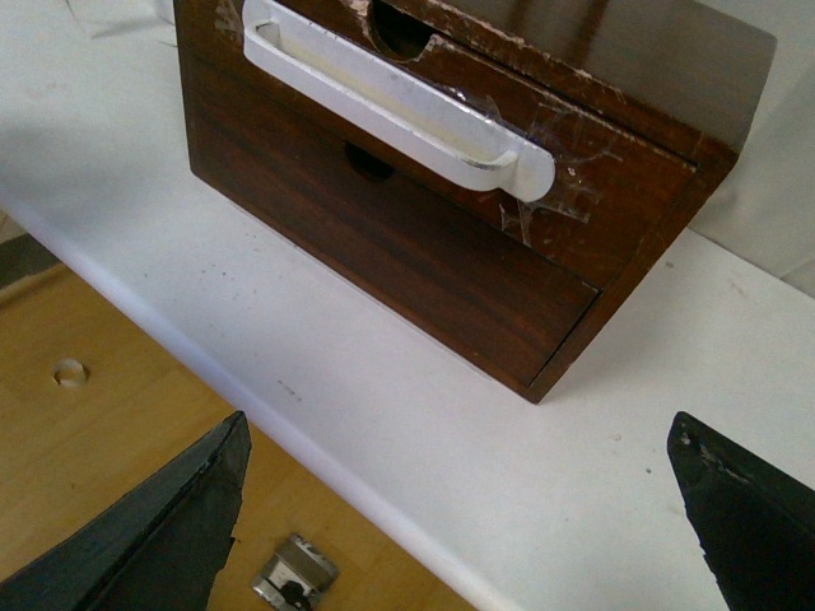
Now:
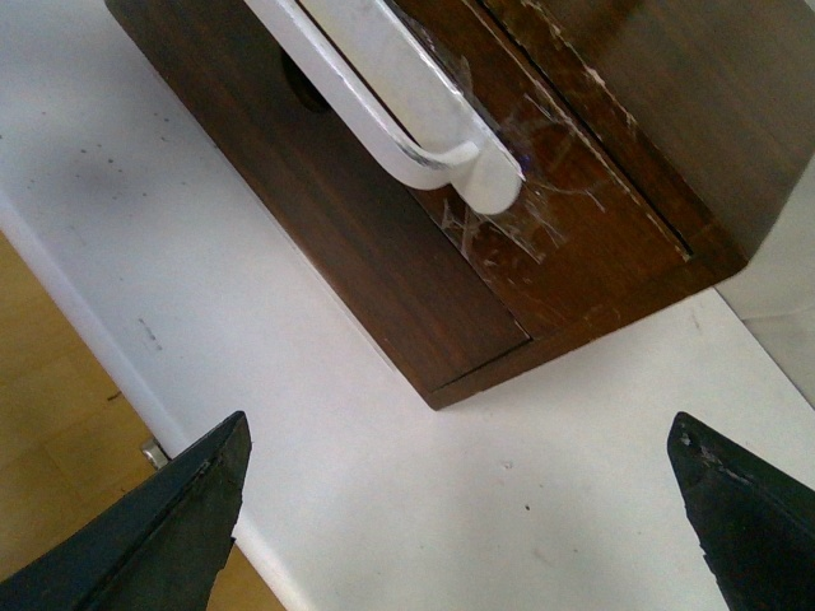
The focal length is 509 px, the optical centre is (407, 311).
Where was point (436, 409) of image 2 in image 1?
[536, 402]
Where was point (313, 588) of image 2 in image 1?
[485, 570]
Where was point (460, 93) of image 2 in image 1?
[492, 121]
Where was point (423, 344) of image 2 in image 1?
[510, 340]
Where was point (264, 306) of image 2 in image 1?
[369, 351]
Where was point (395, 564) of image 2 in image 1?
[548, 538]
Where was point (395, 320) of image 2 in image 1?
[480, 329]
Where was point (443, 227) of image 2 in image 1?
[503, 228]
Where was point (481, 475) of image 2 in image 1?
[596, 450]
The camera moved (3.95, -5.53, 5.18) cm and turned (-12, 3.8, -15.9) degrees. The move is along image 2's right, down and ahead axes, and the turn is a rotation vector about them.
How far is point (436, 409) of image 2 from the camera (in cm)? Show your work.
In image 1: (536, 402)
Lens distortion: small
Corrected for the turn = (536, 402) rotated by (12, -3.8, 15.9) degrees = (484, 321)
Disparity in y = 321 − 409 = -88 px
Pixels from centre = 321 − 311 = 10 px
Depth = (focal length × move down − pixels from centre × move ahead) / disparity = (509 × (-5.53) − 10 × 5.18) / (-88) = (-2814.77 − 51.8) / (-88) = -2866.57 / (-88) = 32.6 cm
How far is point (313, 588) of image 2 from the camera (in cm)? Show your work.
In image 1: (485, 570)
Lens distortion: small
Corrected for the turn = (485, 570) rotated by (12, -3.8, 15.9) degrees = (393, 453)
Disparity in y = 453 − 588 = -135 px
Pixels from centre = 453 − 311 = 142 px
Depth = (focal length × move down − pixels from centre × move ahead) / disparity = (509 × (-5.53) − 142 × 5.18) / (-135) = (-2814.77 − 735.56) / (-135) = -3550.33 / (-135) = 26.3 cm
